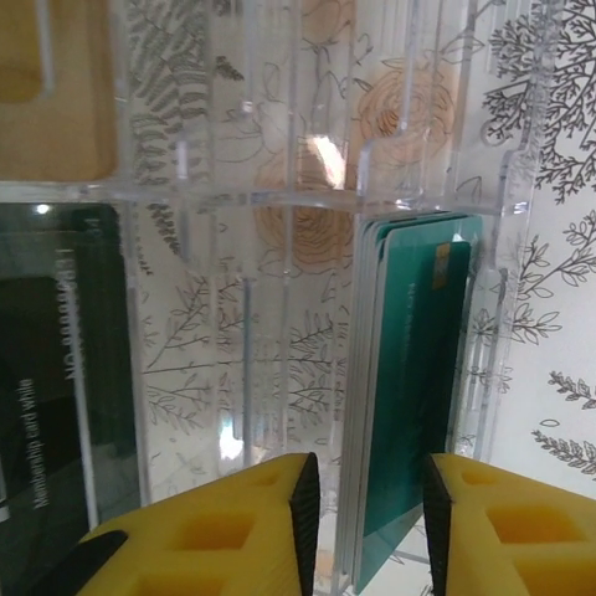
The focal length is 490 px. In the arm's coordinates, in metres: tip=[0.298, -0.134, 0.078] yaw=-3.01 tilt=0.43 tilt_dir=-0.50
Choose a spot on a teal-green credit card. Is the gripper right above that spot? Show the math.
Teal-green credit card: at (425, 255)
Where the gripper would land: (384, 455)
Offset right in the picture ≈ 0.004 m
Offset up in the picture ≈ 0.041 m
Picture right, in the arm's axes = (cos(yaw), sin(yaw)) = (cos(-3.01), sin(-3.01)) = (-0.991, -0.131)
Picture up, in the arm's axes = (-sin(yaw), cos(yaw)) = (0.131, -0.991)
Move = offset right × picture right + offset up × picture up = 0.004 × (-0.991, -0.131) + 0.041 × (0.131, -0.991) = (0.001, -0.041) m
New position = tip + move = (0.298, -0.134) + (0.001, -0.041) = (0.299, -0.175) m
Length of the move = √(0.001² + (-0.041)²) = 0.041 m
Lined up (within 0.02 m)? 0.041 ≥ 0.02, so no
